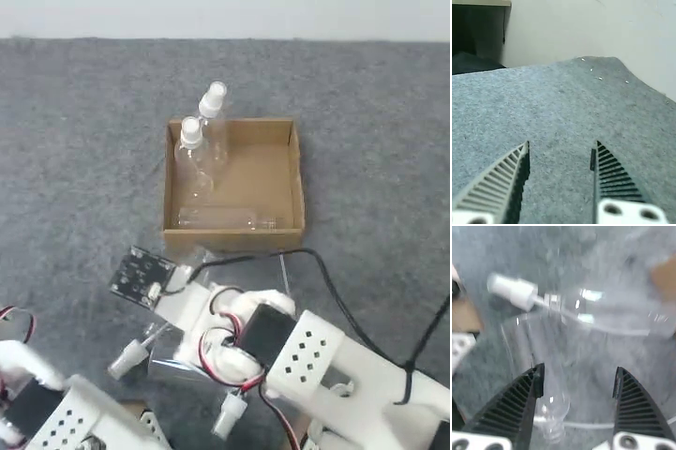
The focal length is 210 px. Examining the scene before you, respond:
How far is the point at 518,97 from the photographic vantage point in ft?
1.05

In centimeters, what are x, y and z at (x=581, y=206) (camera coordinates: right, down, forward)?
(1.8, 9.9, 22.3)

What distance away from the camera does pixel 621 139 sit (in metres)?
0.31

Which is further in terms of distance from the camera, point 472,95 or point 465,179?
point 472,95

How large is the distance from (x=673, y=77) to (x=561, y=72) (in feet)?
0.78

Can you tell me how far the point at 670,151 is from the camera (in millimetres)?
311

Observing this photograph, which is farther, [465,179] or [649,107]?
[649,107]

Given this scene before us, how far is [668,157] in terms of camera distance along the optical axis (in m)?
0.30

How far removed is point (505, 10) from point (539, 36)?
188mm

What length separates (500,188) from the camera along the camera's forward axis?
8.8 centimetres

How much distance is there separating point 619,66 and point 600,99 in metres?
0.14

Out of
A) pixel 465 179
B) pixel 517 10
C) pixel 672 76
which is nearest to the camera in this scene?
pixel 465 179

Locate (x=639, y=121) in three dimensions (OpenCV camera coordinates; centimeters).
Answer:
(12.1, 1.6, 34.7)

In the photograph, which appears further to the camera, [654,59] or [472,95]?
[654,59]

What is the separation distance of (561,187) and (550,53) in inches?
20.05

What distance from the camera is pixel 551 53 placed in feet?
2.17

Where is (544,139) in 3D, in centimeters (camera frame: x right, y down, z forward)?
(-2.6, 3.6, 27.6)

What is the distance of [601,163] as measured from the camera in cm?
11.2

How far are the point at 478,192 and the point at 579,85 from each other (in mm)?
317

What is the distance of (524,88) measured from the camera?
339mm

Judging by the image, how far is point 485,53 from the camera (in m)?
0.94

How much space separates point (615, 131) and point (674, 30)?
0.27 metres

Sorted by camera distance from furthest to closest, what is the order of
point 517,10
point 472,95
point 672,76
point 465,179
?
point 517,10
point 672,76
point 472,95
point 465,179
